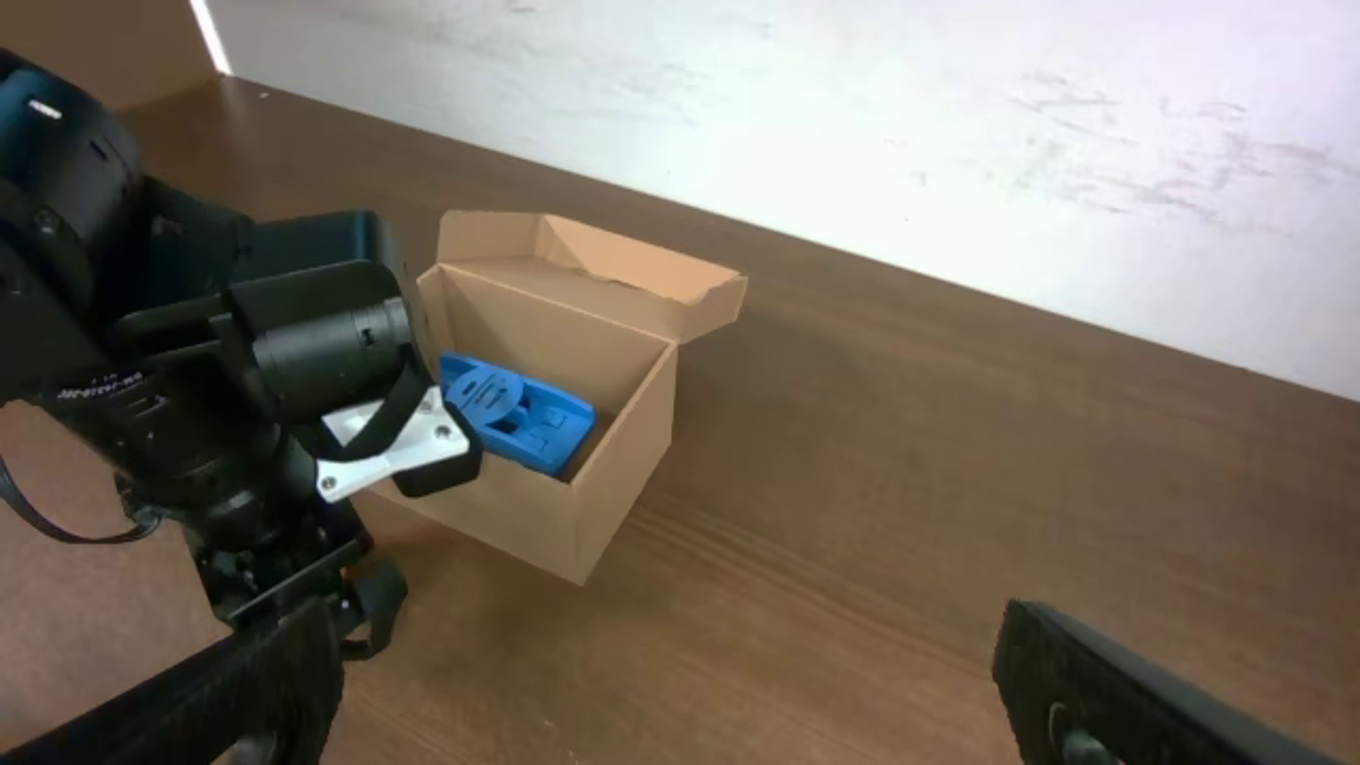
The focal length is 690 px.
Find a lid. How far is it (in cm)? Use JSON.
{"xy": [640, 285], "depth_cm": 58.9}
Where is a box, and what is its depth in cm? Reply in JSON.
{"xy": [574, 304], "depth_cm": 48.3}
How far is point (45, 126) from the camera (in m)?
0.194
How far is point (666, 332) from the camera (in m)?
0.468
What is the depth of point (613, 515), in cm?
44.4
